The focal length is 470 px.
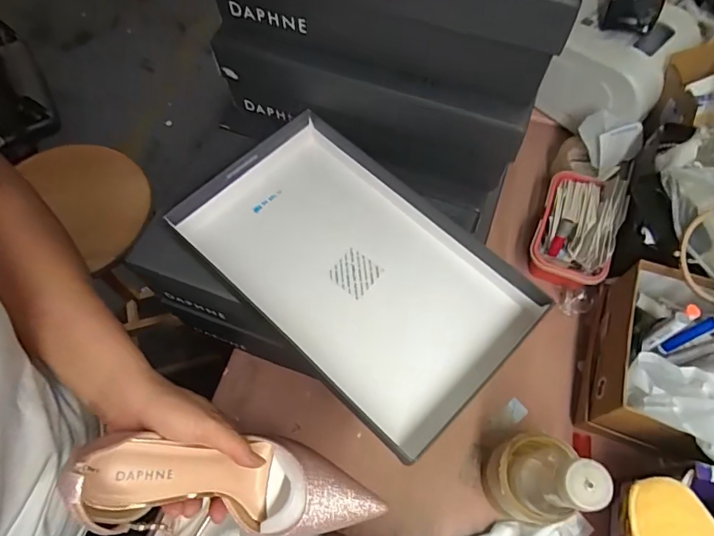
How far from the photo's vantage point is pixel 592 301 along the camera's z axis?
60.7 centimetres

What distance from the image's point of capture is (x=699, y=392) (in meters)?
0.43

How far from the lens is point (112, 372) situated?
36.2 cm

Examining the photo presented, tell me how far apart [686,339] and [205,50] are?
1.71 meters

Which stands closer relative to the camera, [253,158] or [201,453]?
[201,453]

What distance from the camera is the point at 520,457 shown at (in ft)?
1.49

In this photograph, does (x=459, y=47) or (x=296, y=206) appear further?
(x=296, y=206)

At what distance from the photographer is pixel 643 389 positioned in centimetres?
46.4

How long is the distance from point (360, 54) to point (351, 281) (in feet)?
0.67

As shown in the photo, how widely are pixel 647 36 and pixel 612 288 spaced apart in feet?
1.20

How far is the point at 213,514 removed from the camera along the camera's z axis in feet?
1.23

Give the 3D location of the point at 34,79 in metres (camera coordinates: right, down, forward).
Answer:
(-0.962, -0.555, 1.482)

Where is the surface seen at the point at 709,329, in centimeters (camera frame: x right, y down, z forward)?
(36.3, 6.4, 46.9)

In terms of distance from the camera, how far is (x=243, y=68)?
47.4 centimetres

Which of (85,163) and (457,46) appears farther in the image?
(85,163)

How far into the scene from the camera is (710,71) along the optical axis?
0.66 metres

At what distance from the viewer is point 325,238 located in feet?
1.53

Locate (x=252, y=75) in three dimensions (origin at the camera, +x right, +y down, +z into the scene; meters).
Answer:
(-0.101, -0.185, 0.479)

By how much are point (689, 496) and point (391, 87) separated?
44.1 cm

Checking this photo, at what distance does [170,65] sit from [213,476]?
67.90 inches

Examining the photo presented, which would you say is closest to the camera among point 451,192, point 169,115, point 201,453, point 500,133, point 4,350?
point 4,350

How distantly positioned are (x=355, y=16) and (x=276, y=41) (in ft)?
0.28

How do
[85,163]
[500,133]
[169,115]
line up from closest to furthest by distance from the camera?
1. [500,133]
2. [85,163]
3. [169,115]
